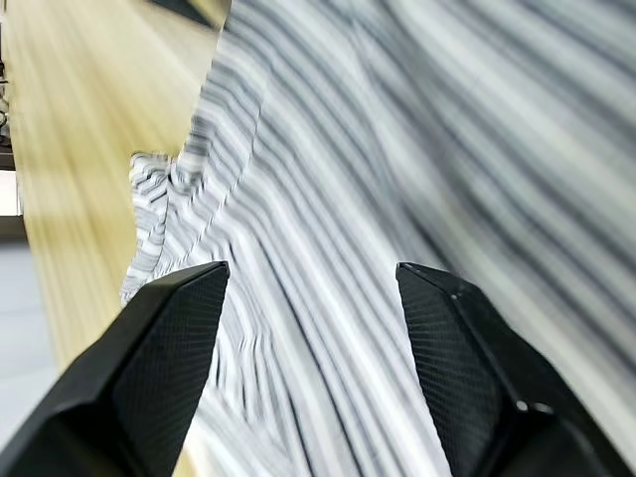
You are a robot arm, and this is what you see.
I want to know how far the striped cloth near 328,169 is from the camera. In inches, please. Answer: 5.8
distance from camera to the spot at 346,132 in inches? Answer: 5.5
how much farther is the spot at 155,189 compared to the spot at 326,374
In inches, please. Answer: 4.1
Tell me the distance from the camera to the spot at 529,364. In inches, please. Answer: 2.1
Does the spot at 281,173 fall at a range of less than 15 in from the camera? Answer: yes
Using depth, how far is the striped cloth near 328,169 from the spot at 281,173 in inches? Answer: 1.3
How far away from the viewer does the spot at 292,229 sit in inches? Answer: 6.5
